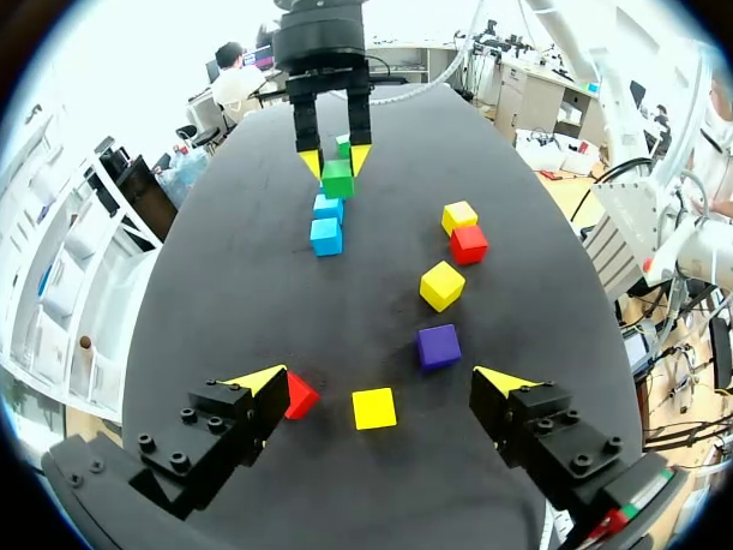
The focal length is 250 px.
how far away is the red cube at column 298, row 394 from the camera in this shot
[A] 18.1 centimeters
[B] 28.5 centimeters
A
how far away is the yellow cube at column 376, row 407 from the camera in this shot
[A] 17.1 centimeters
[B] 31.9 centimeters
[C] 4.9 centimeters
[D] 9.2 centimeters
A
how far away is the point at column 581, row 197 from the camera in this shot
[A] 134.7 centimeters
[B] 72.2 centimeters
A
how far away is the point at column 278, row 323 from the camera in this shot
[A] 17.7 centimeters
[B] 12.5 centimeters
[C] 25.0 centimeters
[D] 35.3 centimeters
C
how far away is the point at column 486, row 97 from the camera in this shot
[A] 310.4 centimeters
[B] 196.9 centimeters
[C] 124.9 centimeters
B
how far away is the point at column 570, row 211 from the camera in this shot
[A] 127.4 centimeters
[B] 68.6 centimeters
A
